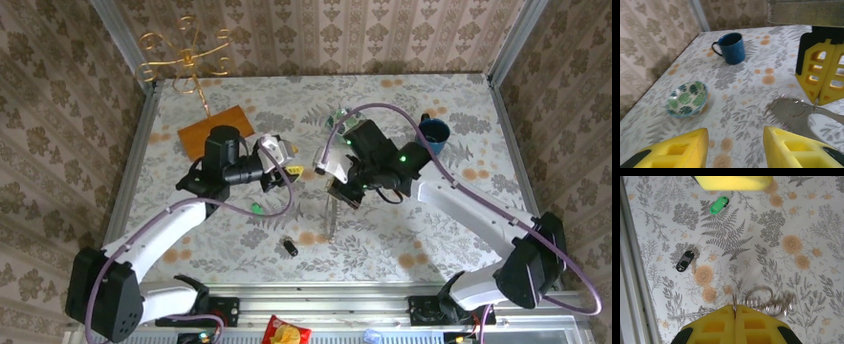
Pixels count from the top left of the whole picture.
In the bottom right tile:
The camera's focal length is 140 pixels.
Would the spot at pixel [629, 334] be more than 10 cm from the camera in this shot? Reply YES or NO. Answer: YES.
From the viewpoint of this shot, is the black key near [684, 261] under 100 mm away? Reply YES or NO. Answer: NO.
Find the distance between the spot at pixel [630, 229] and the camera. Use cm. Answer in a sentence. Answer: Along the camera's viewing axis, the spot at pixel [630, 229] is 30.6 cm out.
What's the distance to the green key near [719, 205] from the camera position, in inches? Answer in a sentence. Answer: Seen from the camera, the green key near [719, 205] lies at a depth of 11.8 in.
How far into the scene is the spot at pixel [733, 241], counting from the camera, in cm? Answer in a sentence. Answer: The spot at pixel [733, 241] sits 29.1 cm from the camera.
